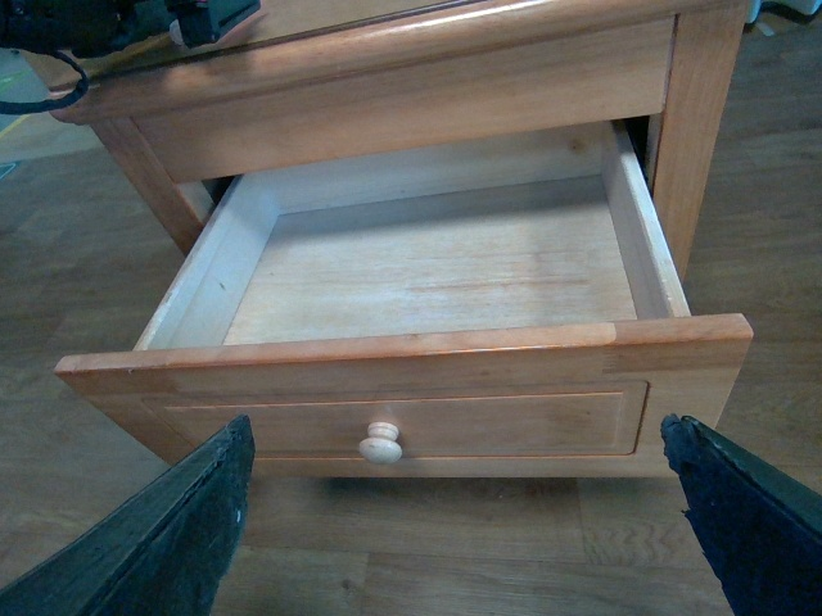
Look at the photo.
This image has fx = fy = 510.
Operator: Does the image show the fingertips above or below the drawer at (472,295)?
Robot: below
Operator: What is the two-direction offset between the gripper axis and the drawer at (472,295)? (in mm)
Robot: right: 39mm / down: 124mm
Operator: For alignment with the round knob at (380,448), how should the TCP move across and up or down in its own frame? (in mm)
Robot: left: 26mm / down: 141mm
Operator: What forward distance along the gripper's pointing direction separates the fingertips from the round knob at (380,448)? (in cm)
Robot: 13.6cm
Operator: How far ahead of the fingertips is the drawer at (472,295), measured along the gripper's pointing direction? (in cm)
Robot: 28.9cm
